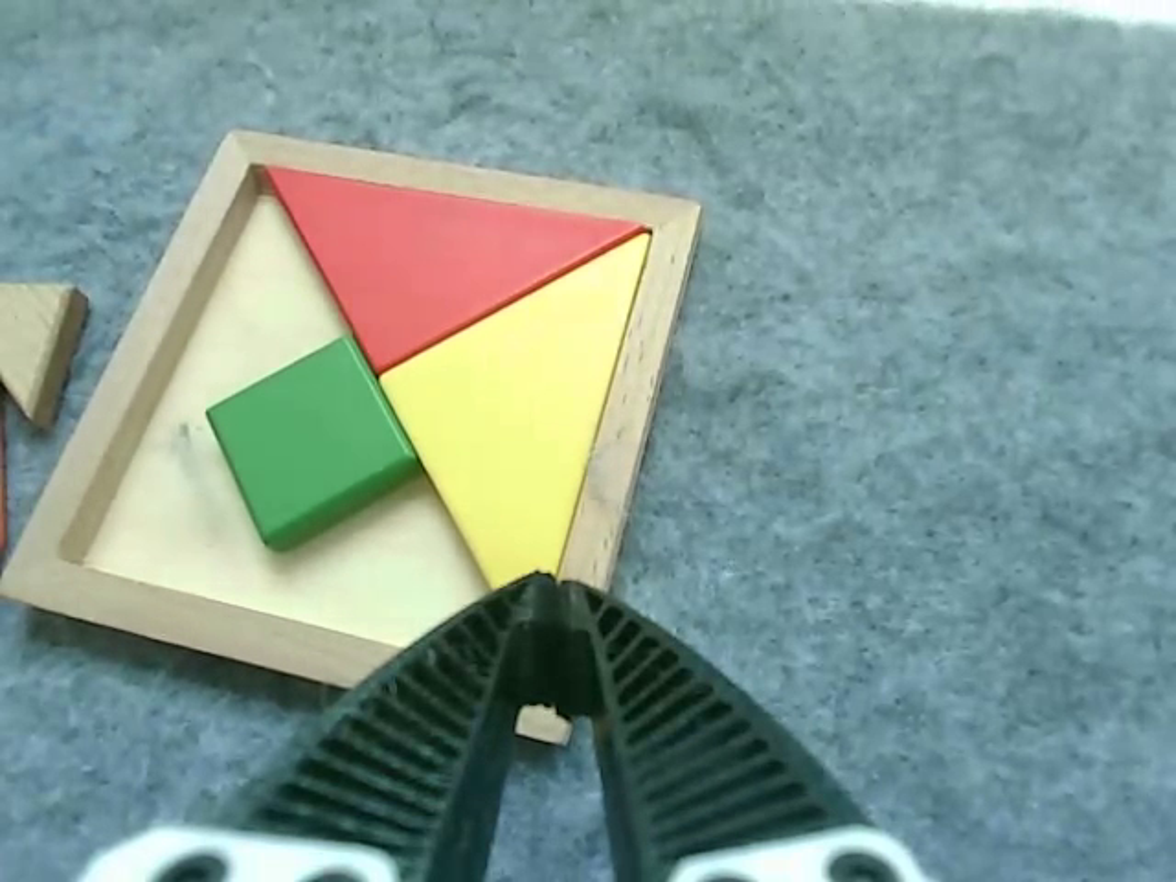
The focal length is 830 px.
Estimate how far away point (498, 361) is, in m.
0.176
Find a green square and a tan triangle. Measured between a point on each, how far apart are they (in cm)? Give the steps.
Green square: at (316, 445), depth ≈ 17.0 cm
Tan triangle: at (43, 316), depth ≈ 19.0 cm
Offset across the image ≈ 7.6 cm
Depth offset = 19.0 − 17.0 = 2.0 cm
Total distance = √(offset across the image² + depth offset²) = √(7.6² + 2.0²) = 7.9 cm
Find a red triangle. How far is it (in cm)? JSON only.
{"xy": [418, 265], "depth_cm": 18.7}
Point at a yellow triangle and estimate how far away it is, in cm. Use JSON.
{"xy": [500, 405], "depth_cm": 17.2}
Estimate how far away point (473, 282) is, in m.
0.184
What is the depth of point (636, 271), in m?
0.182
